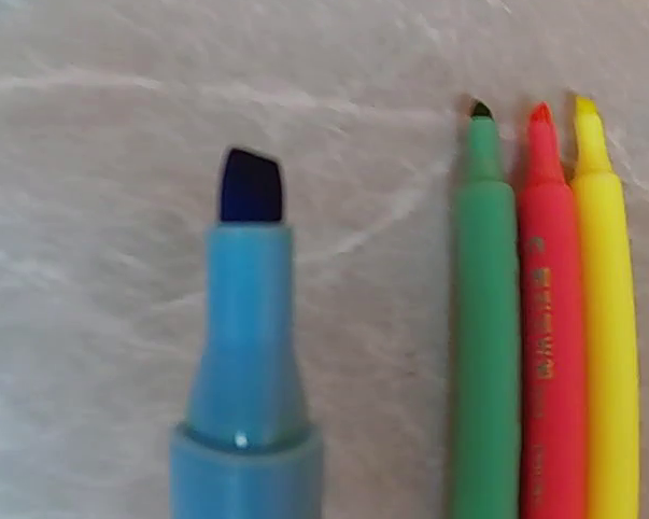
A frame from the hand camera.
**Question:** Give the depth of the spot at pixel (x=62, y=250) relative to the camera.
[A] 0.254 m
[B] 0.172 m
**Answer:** B

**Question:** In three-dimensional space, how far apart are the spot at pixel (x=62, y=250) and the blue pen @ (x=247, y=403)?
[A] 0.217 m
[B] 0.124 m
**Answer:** B

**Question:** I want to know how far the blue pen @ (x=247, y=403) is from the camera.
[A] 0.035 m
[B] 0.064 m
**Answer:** B

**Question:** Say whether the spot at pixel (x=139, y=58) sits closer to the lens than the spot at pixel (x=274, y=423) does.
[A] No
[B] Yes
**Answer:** A

